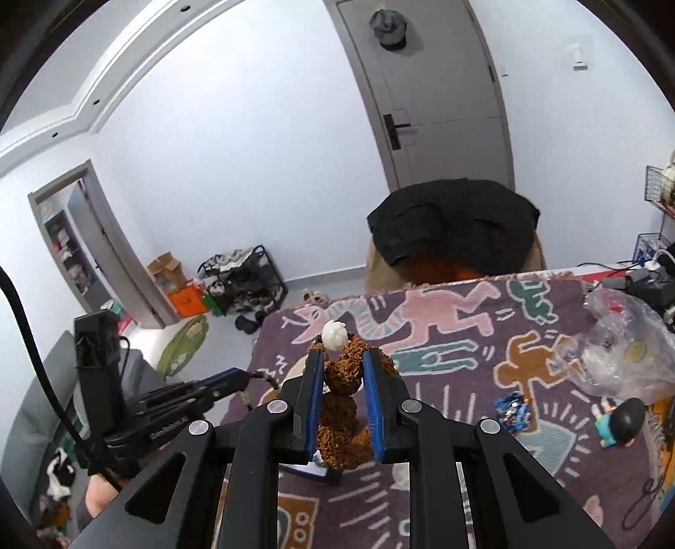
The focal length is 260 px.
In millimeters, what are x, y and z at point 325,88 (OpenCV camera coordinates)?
(-96, -1203, 1205)

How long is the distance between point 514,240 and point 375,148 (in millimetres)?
1169

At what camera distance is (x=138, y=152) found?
1469mm

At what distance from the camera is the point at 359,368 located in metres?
0.119

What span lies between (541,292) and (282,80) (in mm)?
1689

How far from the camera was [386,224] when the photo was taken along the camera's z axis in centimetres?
68.5

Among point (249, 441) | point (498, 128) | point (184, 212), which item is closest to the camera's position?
point (249, 441)

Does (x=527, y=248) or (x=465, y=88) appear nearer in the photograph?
(x=527, y=248)

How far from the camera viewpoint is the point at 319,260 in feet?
6.478

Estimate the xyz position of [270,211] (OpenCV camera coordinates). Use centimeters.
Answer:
(-50.8, -56.7, 175.7)

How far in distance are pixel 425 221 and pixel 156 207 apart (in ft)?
7.420

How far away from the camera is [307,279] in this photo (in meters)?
2.096

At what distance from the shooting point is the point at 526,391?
12.03 inches

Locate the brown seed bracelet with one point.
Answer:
[341,372]

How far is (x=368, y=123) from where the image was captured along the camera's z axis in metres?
1.318

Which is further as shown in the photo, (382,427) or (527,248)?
(527,248)

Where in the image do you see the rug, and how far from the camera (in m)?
[464, 338], 0.435 m

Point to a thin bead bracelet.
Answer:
[257, 387]

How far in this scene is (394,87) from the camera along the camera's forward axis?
1.145 metres

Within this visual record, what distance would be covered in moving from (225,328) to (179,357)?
0.531 m
